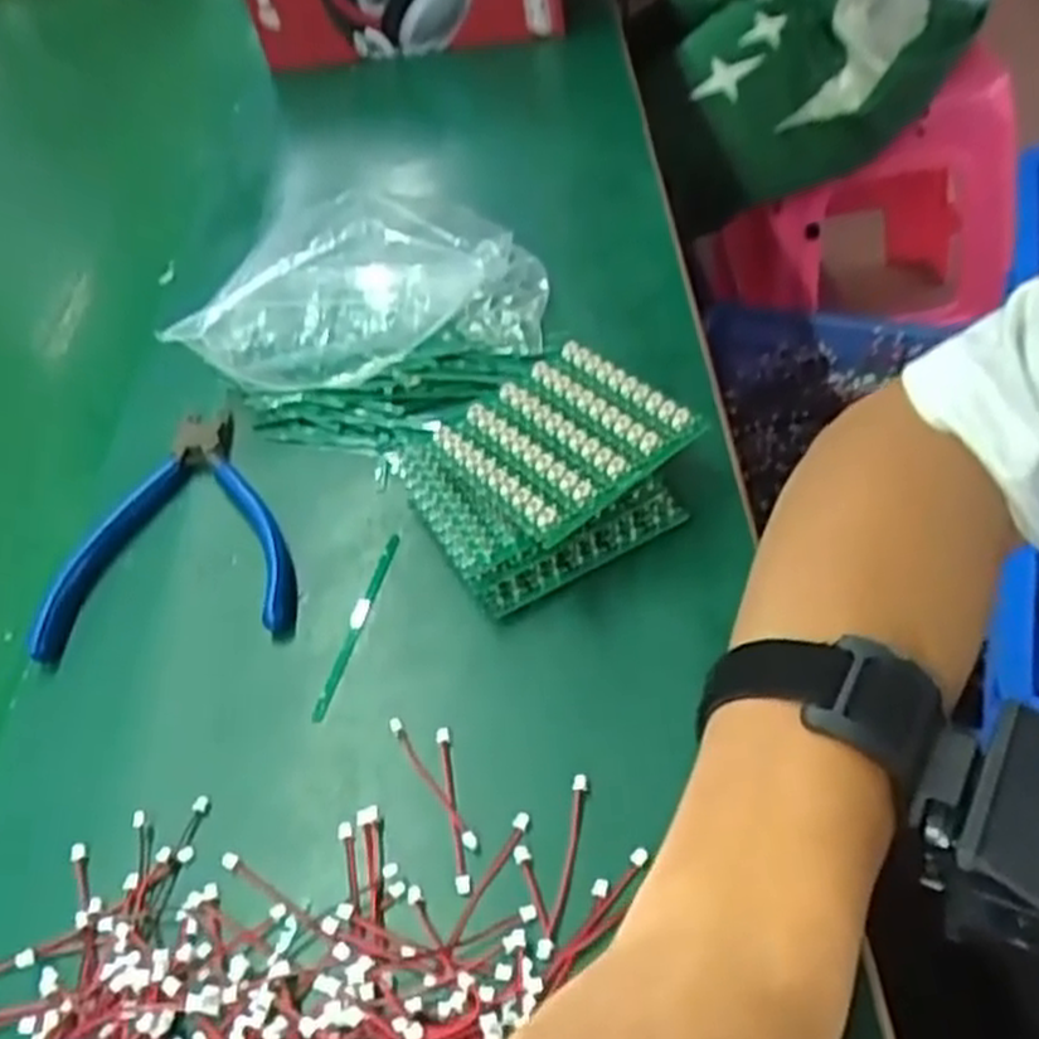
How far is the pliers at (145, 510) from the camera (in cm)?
42.6
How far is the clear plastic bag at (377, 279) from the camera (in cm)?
48.6
